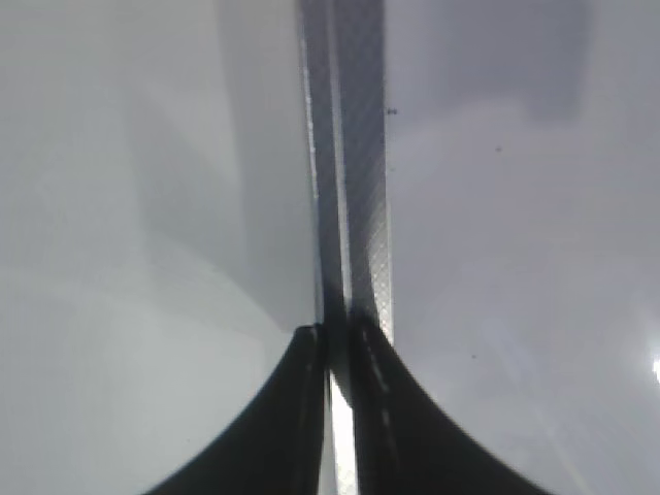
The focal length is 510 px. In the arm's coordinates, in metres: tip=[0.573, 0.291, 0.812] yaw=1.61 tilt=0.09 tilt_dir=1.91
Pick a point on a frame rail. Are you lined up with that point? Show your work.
Frame rail: pixel (351, 155)
Going straight down, the gripper lands at: (333, 328)
Error right in the picture ≈ 0.005 m
Error up in the picture ≈ 0.046 m
Picture right, in the arm's axes = (cos(yaw), sin(yaw)) = (cos(1.61), sin(1.61)) = (-0.039, 0.999)
Picture up, in the arm's axes = (-sin(yaw), cos(yaw)) = (-0.999, -0.039)
Move = error right × picture right + error up × picture up = 0.005 × (-0.039, 0.999) + 0.046 × (-0.999, -0.039) = (-0.046, 0.003) m
New position = tip + move = (0.573, 0.291) + (-0.046, 0.003) = (0.527, 0.294) m
Distance to move = √((-0.046)² + 0.003²) = 0.046 m
Lined up (within 0.02 m)? 0.046 ≥ 0.02, so no
